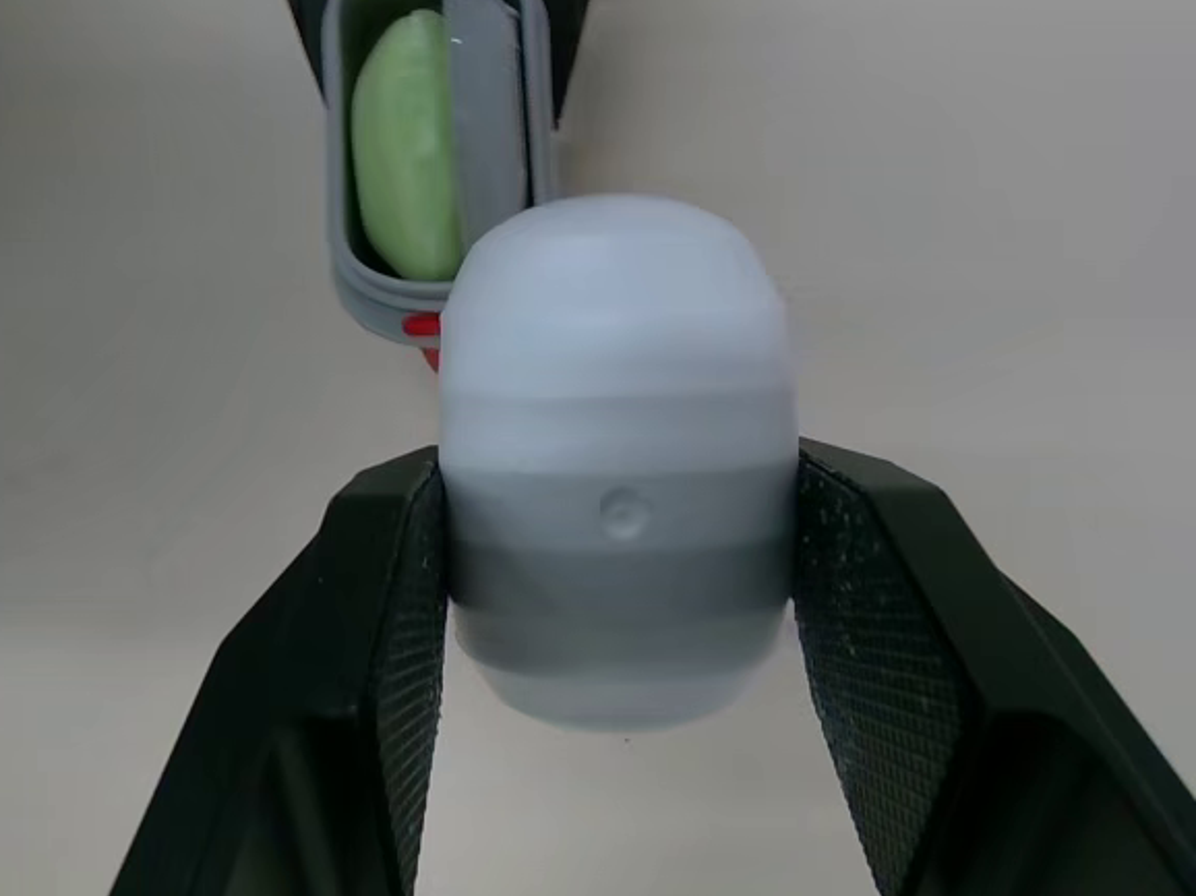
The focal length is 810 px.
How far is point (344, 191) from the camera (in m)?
0.15
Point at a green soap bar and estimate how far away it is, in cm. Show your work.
Pixel: (402, 147)
Endpoints: (393, 23), (413, 277)
Size in pixels = sqrt((413 - 393)^2 + (277 - 23)^2) = 255 px
Real size: about 4.9 cm
Depth = focal length * real size / size in pixels = 810 * 4.9 / 255 = 15.6 cm
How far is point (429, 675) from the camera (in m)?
0.08
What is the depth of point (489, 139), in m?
0.15
